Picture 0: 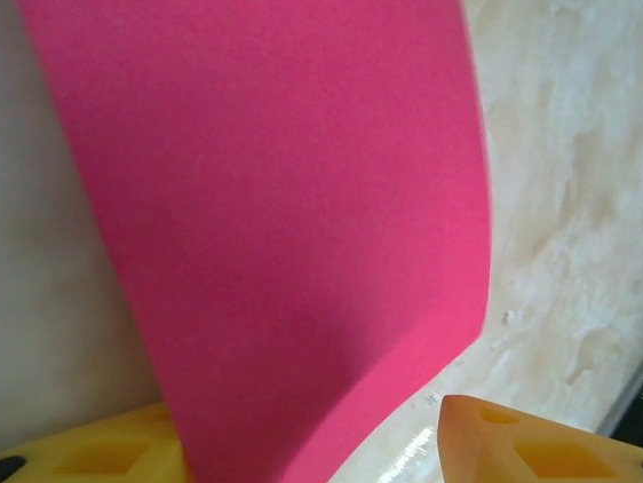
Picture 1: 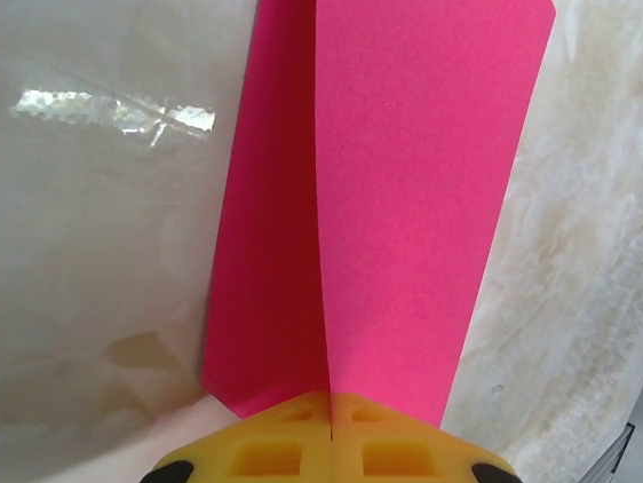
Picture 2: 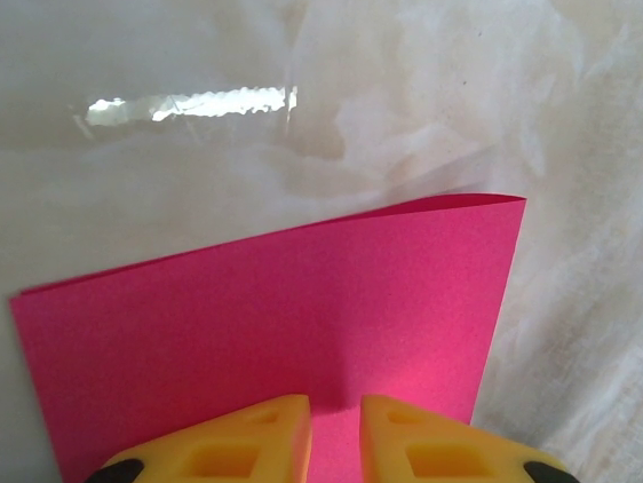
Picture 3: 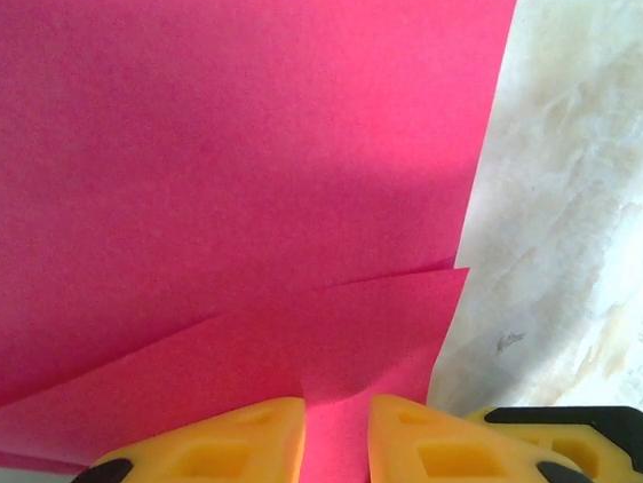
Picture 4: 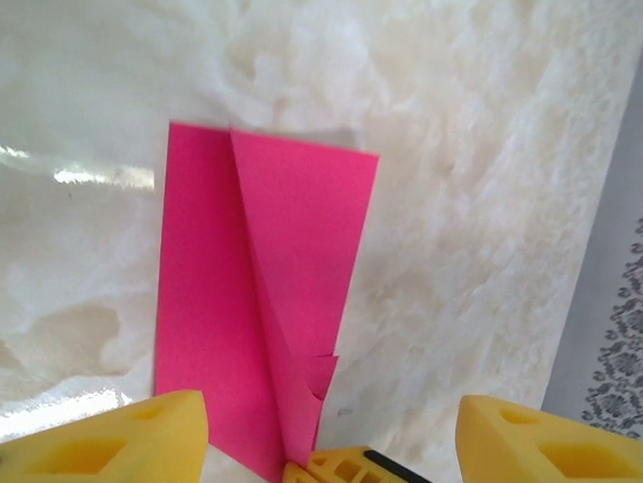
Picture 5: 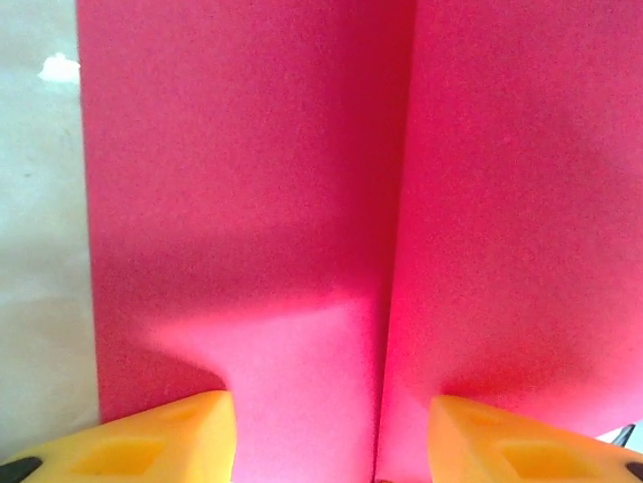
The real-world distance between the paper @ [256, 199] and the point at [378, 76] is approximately 2.9 cm.
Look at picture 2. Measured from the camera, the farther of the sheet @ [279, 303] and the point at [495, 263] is the point at [495, 263].
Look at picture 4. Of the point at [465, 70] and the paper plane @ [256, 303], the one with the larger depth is the point at [465, 70].
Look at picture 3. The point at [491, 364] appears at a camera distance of 13.7 cm.
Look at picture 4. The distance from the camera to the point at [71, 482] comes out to 5.8 cm.
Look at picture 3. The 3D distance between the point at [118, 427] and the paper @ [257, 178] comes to 4.4 cm.
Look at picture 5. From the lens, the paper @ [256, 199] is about 7.4 cm away.
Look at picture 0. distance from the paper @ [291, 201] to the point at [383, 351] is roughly 5.0 cm
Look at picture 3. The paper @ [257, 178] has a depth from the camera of 6.9 cm.
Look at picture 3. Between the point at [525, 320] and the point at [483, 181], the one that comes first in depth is the point at [483, 181].
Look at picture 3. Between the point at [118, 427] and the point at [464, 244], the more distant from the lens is the point at [464, 244].
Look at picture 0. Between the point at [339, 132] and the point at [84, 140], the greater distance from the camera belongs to the point at [339, 132].
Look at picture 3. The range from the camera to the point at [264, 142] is 6.8 cm.
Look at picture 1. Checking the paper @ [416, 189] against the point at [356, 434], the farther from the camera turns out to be the paper @ [416, 189].
